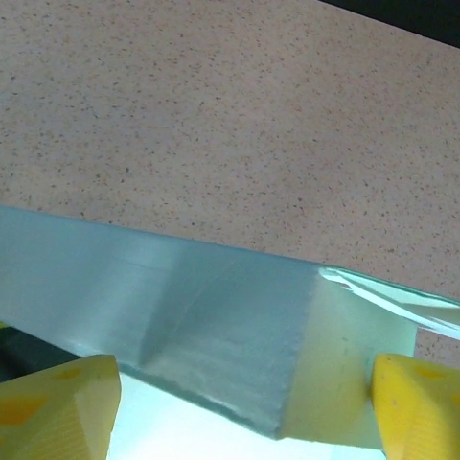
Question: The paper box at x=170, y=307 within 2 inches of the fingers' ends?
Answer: Yes.

